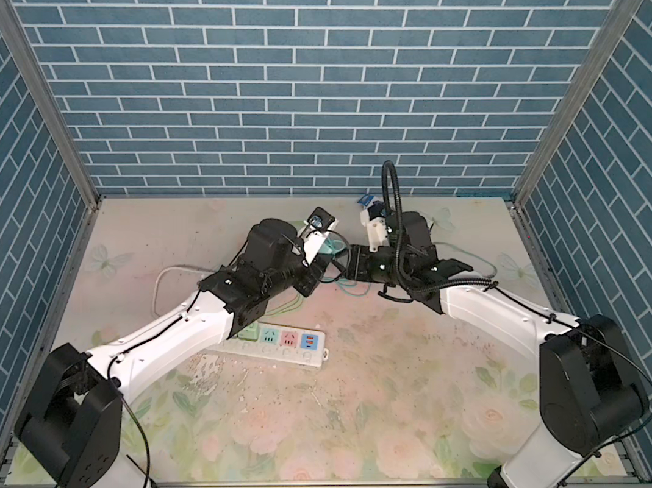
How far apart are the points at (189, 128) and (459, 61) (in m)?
0.640
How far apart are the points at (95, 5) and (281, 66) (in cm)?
38.7
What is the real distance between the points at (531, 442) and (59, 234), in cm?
106.8
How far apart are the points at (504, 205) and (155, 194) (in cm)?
97.5
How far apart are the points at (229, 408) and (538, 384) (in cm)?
56.4
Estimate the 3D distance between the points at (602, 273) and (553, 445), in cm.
57.5
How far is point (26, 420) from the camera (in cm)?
46.2
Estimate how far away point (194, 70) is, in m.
0.991
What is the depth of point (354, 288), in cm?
104.5
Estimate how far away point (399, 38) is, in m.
0.935
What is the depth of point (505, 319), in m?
0.557
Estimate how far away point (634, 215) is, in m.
0.869
